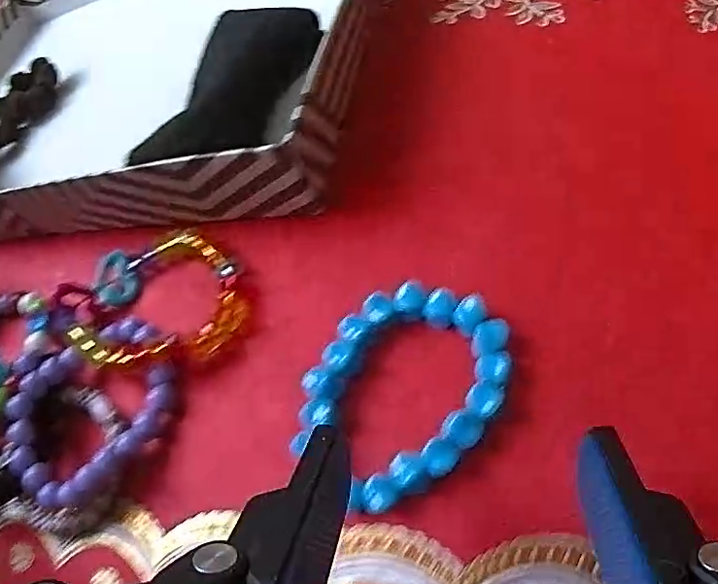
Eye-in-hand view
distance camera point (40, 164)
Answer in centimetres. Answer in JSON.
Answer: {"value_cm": 29.4}
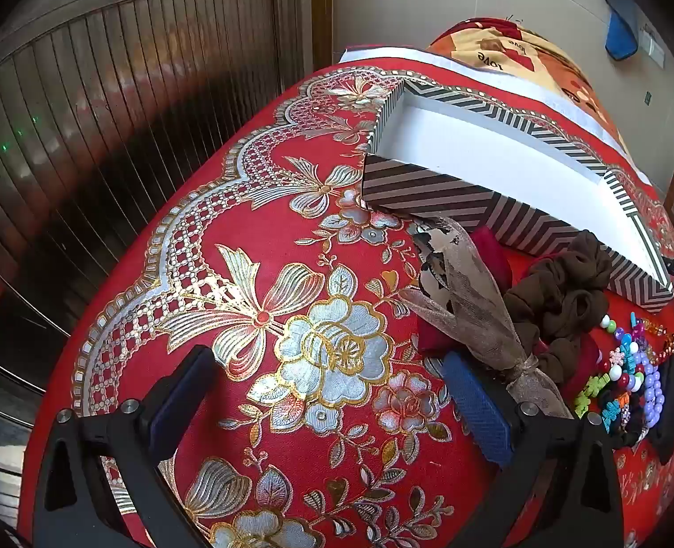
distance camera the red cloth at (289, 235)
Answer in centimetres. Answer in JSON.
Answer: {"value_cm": 15.8}
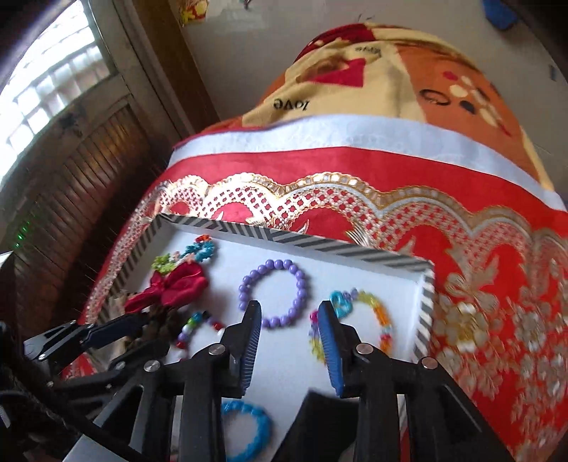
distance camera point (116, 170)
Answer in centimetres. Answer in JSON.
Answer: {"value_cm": 38.9}
